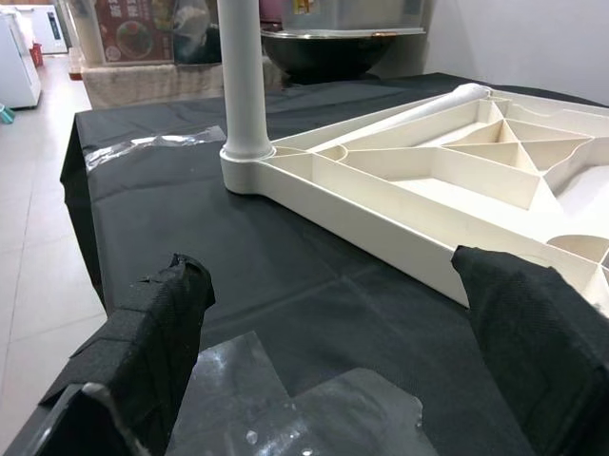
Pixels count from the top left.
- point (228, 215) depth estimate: 14 inches
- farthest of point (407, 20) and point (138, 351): point (407, 20)
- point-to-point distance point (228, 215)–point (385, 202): 5 inches
